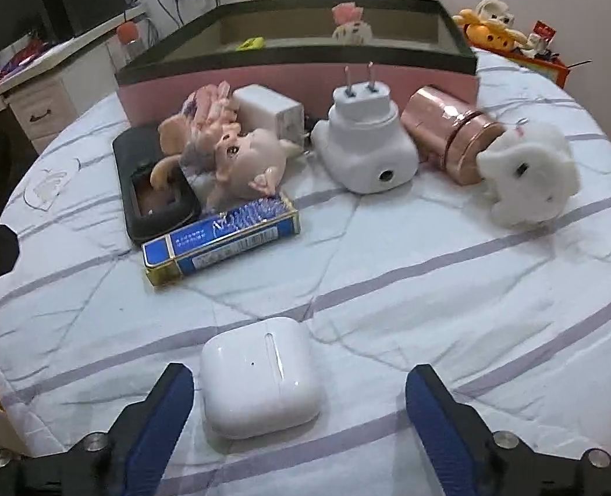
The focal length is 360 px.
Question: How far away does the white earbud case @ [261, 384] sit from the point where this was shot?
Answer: 11.2 cm

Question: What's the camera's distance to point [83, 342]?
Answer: 14.5 cm

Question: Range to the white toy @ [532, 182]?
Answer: 14.8 cm

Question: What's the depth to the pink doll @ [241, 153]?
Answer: 18.2 cm

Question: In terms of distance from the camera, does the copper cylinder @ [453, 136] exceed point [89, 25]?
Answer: No

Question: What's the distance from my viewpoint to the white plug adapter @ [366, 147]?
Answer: 17.6 cm

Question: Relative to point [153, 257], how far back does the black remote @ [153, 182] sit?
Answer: 3.4 cm

